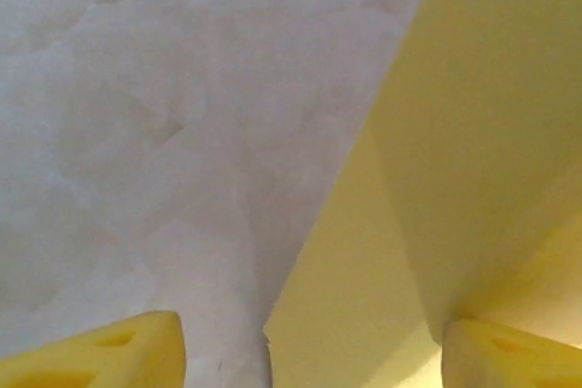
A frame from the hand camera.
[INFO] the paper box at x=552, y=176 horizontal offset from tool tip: 30 mm right
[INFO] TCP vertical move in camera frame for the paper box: up
